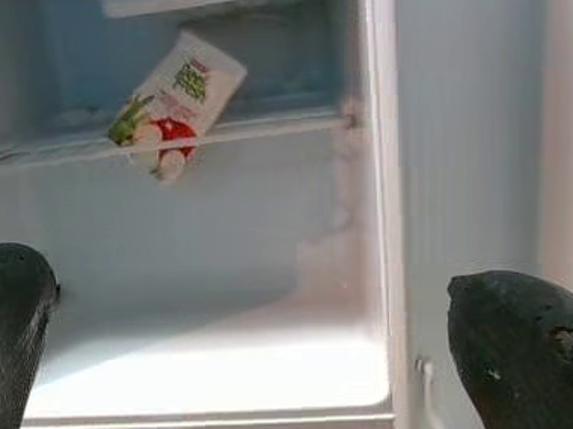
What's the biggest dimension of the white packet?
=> ~11.2 cm.
